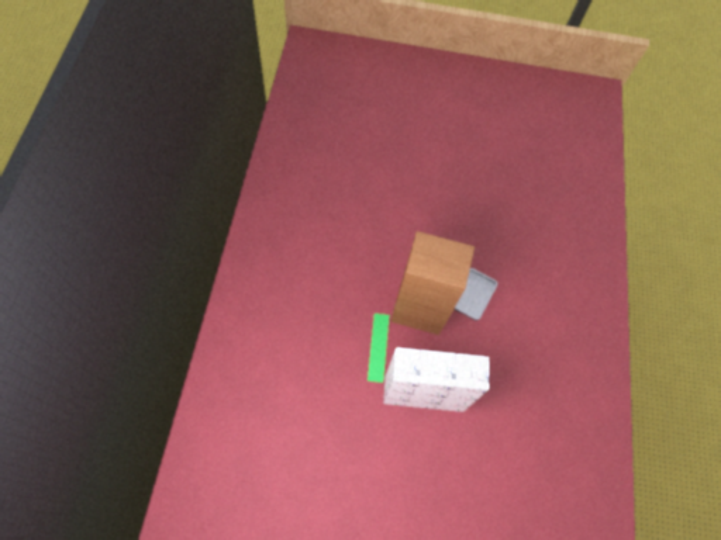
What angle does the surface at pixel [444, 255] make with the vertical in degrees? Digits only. 90
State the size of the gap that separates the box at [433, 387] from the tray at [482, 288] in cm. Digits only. 13
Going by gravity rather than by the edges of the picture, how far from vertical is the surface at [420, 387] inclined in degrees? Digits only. 1
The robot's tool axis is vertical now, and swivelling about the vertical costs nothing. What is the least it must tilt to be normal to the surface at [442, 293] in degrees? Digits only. 90
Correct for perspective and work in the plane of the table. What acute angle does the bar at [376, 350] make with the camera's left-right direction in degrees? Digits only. 84
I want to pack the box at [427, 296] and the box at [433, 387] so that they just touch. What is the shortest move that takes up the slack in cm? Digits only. 9
